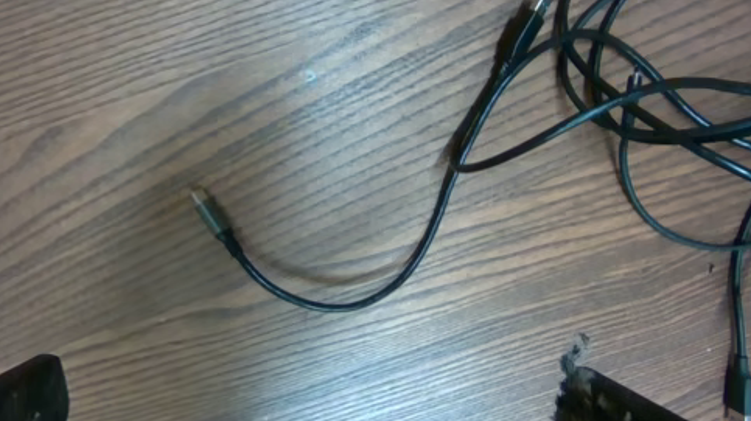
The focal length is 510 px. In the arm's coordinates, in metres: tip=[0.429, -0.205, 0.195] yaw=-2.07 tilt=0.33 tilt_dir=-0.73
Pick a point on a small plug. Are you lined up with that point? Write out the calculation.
Small plug: pixel (740, 395)
Spot straight below the gripper: (289, 222)
Offset right in the image: about 0.295 m
Offset up in the image: about -0.115 m
Image right, in the arm's axes = (cos(yaw), sin(yaw)) = (cos(-2.07), sin(-2.07)) = (-0.479, -0.878)
Image up, in the arm's axes = (-sin(yaw), cos(yaw)) = (0.878, -0.479)
Move = offset right * image right + offset up * image up = 0.295 * (-0.479, -0.878) + (-0.115) * (0.878, -0.479) = (-0.242, -0.204) m
New position = tip + move = (0.429, -0.205) + (-0.242, -0.204) = (0.187, -0.409) m
Length of the move = sqrt((-0.242)^2 + (-0.204)^2) = 0.317 m
Lined up (within 0.02 m)? 0.317 >= 0.02, so no
